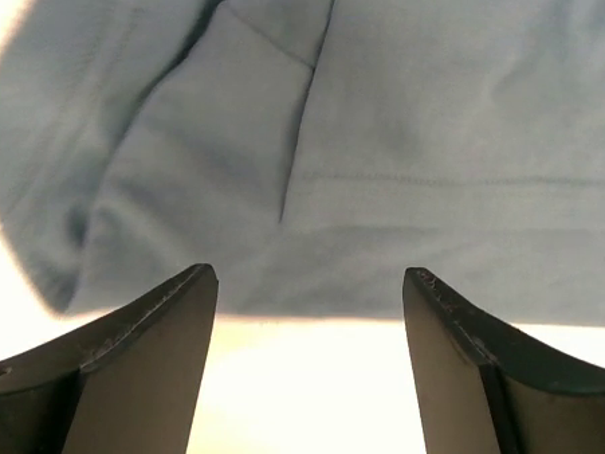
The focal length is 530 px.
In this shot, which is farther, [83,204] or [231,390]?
[231,390]

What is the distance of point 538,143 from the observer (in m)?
0.214

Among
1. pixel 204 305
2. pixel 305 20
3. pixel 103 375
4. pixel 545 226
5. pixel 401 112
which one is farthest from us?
pixel 545 226

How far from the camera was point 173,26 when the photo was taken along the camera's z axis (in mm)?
164

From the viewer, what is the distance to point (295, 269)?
0.219m

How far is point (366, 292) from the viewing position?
0.763 feet

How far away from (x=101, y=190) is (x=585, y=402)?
6.74 inches

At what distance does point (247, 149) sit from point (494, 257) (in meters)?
0.126

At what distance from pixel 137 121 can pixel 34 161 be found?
36 mm

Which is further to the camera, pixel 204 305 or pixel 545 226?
pixel 545 226

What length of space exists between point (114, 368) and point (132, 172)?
0.112 meters

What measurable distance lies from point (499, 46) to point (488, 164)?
0.157 feet

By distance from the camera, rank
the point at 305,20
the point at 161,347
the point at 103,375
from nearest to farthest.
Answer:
the point at 103,375 → the point at 161,347 → the point at 305,20

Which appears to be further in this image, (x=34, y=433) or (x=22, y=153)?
(x=22, y=153)

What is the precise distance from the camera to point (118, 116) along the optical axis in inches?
6.84

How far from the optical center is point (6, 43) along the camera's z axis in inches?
6.21

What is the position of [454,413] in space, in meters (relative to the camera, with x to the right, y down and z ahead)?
(0.027, 0.033, 0.093)

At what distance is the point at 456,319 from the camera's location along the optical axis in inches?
3.94

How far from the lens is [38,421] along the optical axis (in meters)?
0.063

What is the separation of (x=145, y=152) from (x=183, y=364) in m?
0.086

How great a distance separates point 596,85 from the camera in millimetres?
206

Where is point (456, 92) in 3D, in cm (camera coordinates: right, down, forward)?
(5.9, -5.1, 19.5)

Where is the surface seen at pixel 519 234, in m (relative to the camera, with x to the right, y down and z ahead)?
(0.100, 0.003, 0.235)
